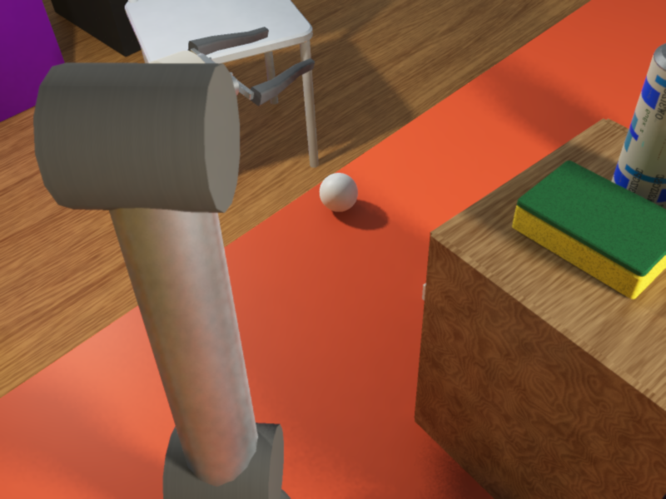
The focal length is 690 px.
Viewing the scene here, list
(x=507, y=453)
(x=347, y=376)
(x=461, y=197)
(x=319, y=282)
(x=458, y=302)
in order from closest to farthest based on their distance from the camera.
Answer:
(x=458, y=302) → (x=507, y=453) → (x=347, y=376) → (x=319, y=282) → (x=461, y=197)

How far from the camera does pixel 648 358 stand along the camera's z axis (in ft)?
1.553

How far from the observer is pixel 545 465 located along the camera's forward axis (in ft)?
1.961

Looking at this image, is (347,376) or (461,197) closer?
(347,376)

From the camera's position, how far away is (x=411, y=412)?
0.787 meters

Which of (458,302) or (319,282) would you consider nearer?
(458,302)

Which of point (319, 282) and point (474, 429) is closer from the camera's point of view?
point (474, 429)

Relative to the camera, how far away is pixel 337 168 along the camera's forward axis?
84.09 inches

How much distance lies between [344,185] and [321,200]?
0.139ft

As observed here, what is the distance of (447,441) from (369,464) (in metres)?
0.088

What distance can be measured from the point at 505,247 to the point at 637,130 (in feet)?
0.438

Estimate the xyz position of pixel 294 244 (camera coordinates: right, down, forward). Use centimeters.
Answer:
(-5.5, -0.8, 98.1)

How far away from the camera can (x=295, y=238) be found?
989mm

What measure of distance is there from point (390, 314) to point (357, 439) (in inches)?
7.13

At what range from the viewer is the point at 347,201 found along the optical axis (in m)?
0.990

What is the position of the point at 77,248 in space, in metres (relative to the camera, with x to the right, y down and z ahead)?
(-0.721, -0.004, 1.941)

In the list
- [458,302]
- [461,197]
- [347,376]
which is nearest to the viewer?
[458,302]

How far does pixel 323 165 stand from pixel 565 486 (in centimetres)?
164.2

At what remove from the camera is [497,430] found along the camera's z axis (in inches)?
25.03

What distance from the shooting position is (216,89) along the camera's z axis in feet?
1.138

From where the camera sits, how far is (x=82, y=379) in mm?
836

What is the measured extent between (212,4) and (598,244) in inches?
66.08

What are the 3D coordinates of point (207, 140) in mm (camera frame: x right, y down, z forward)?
(-61, -53, 334)
